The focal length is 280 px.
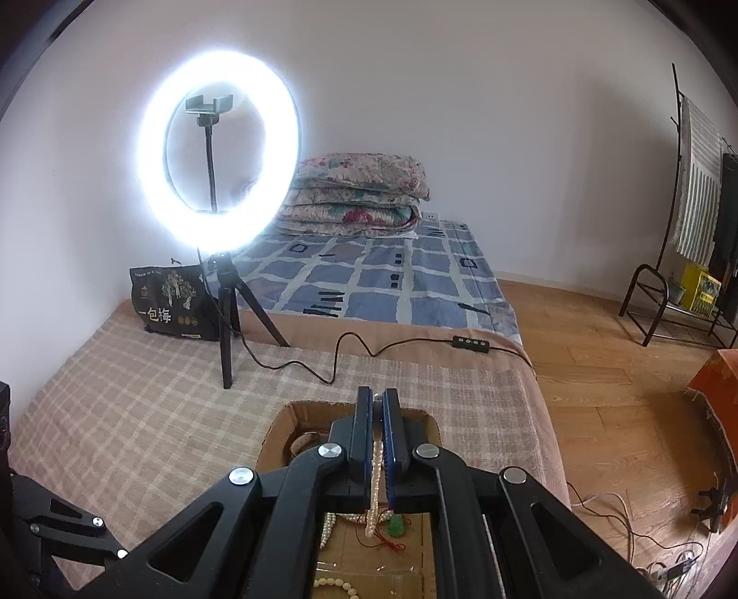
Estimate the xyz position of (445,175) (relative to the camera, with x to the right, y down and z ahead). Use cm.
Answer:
(38.7, -75.0, 130.4)

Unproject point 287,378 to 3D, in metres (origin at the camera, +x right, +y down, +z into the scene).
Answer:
(-0.129, 0.090, 0.415)

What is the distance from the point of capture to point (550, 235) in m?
1.34

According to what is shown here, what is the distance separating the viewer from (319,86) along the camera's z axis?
1115 mm

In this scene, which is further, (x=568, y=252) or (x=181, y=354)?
(x=568, y=252)

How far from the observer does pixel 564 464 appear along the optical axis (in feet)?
1.88

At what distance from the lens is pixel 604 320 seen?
1207mm

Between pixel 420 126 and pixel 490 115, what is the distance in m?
0.38

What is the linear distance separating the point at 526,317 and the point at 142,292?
1.44 m

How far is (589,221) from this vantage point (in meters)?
1.22

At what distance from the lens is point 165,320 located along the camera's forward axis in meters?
0.47

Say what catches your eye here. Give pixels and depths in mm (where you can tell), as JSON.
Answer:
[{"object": "lit ring light", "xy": [222, 161]}, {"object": "black bag", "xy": [175, 304], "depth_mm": 457}, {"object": "strand", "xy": [376, 475]}]

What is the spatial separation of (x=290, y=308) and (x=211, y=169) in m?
0.38

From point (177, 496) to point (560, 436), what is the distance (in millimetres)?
911

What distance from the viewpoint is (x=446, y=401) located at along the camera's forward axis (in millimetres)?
384

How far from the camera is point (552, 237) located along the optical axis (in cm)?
134.5

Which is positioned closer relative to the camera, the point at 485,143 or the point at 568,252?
the point at 485,143

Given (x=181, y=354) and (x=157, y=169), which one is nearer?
(x=157, y=169)
